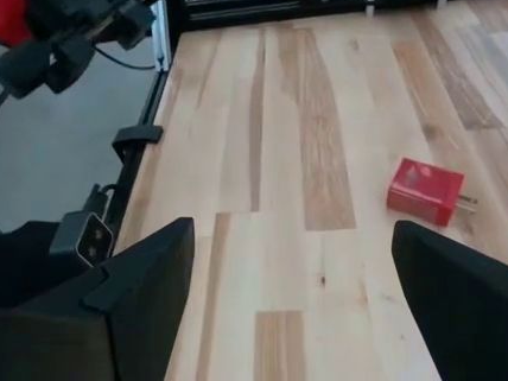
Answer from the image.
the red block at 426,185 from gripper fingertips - 10.6 inches
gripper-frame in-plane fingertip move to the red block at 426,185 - 5.4 inches to the right and 3.0 inches down
